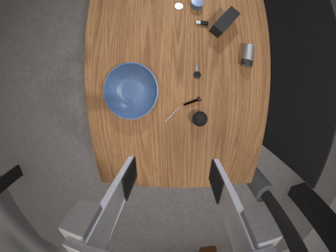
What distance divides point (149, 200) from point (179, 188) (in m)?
0.408

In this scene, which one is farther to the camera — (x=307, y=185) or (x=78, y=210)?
(x=307, y=185)

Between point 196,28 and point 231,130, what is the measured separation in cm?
30.0

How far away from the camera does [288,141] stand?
54.2 cm

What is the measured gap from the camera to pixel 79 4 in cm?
93.6

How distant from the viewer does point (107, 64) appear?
35.6cm

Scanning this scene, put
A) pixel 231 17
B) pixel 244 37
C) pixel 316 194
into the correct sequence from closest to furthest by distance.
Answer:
1. pixel 231 17
2. pixel 244 37
3. pixel 316 194

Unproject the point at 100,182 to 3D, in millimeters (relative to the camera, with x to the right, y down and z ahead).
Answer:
(-792, 663, 1503)

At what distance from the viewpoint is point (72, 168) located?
147.5 centimetres

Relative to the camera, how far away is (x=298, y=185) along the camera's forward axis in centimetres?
143.9

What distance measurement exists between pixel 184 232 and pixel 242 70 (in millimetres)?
2194

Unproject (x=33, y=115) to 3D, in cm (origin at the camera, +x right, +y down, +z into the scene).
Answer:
(-170.6, -13.0, 130.0)

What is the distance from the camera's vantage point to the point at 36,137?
1387 millimetres

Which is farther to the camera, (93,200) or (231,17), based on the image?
(93,200)

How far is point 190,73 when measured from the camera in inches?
14.09

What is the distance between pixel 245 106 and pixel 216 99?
0.093 meters

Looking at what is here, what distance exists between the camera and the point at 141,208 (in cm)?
159.4
